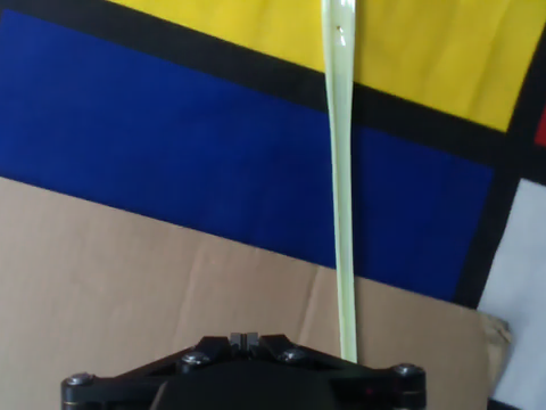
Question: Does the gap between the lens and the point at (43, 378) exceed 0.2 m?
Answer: yes

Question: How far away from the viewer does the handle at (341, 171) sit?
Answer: ~0.360 m

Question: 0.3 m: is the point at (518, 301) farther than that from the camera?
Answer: yes

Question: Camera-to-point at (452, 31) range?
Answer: ~0.358 m

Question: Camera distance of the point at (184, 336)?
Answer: ~0.362 m

